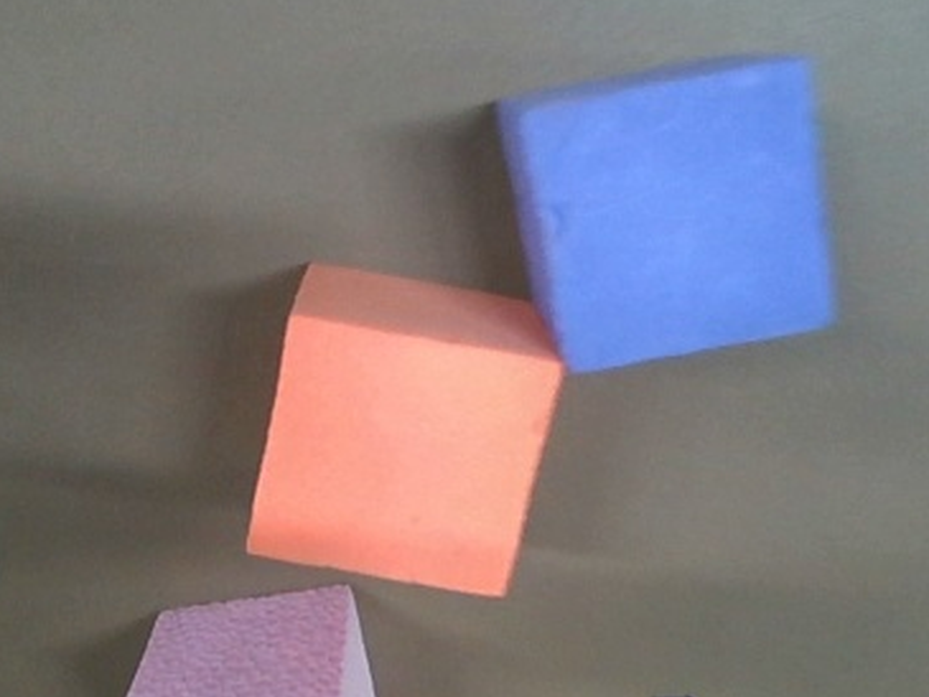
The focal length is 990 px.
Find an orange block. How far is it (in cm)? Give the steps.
Pixel: (416, 387)
Opposite edges: (275, 405), (540, 456)
Apparent size = √((540 - 275)² + (456 - 405)²) = 270 px
Real size ≈ 6.0 cm
Distance from the camera = focal length × real size / apparent size = 990 × 6.0 / 270 = 22.0 cm
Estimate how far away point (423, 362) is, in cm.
21.5
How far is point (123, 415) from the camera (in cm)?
28.1
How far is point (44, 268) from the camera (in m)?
0.268
